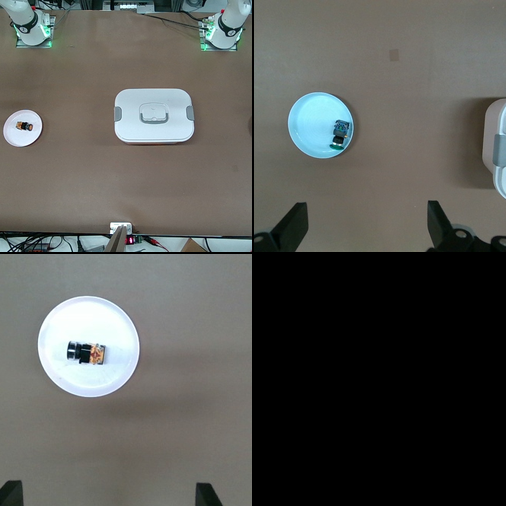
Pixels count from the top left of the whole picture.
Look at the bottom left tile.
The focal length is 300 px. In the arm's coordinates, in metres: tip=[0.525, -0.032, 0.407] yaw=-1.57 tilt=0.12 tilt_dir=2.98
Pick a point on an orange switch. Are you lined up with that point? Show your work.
Orange switch: at (86, 352)
Spot straight below the gripper: (127, 364)
Error right in the image ≈ -0.073 m
Error up in the image ≈ 0.027 m
Image right, in the arm's axes = (cos(yaw), sin(yaw)) = (cos(-1.57), sin(-1.57)) = (0.001, -1.000)
Image up, in the arm's axes = (-sin(yaw), cos(yaw)) = (1.000, 0.001)
Move = error right * image right + error up * image up = -0.073 * (0.001, -1.000) + 0.027 * (1.000, 0.001) = (0.027, 0.073) m
Target = tip + move = (0.525, -0.032) + (0.027, 0.073) = (0.552, 0.041) m
Distance to move = sqrt(0.027^2 + 0.073^2) = 0.078 m
Lined up (within 0.02 m)? 0.078 >= 0.02, so no
